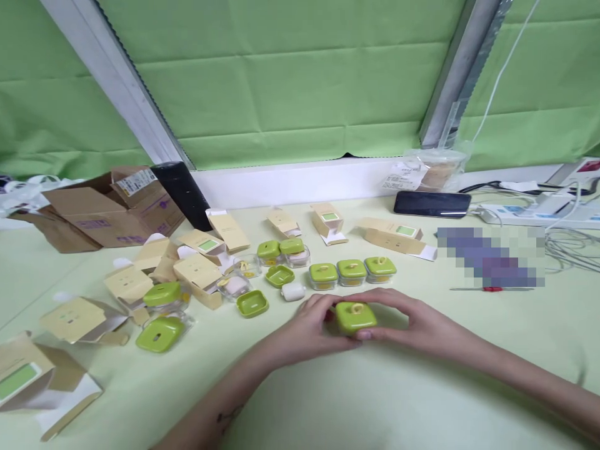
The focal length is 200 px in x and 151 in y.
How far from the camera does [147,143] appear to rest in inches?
20.21

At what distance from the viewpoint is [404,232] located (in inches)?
15.58

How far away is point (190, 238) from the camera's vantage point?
0.440 m

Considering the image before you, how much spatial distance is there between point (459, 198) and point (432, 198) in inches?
2.34

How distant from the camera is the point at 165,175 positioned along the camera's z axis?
15.99 inches

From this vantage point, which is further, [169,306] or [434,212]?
[434,212]

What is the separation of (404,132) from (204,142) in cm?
57.6

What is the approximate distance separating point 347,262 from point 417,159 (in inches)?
13.59

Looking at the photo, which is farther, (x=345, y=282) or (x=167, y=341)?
(x=345, y=282)

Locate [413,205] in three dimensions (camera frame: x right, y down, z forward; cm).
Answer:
(28.5, -6.5, 50.4)

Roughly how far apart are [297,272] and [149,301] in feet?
0.772

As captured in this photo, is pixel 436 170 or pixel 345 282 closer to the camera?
pixel 345 282

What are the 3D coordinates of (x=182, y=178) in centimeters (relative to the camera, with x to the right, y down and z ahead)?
(-24.6, -12.8, 41.6)

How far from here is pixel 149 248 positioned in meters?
0.410

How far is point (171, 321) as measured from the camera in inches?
10.63

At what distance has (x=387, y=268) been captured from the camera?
33.1 centimetres

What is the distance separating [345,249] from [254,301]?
0.726ft

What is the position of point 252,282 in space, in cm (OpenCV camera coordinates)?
(-8.7, 13.8, 36.5)

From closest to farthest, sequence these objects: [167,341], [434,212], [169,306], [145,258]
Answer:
[167,341] → [169,306] → [145,258] → [434,212]

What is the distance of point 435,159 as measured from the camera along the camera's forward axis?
439 mm

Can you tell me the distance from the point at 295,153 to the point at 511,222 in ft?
1.915

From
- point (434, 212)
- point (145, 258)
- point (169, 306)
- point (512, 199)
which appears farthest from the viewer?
point (512, 199)

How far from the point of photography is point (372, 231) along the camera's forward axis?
42.2 cm
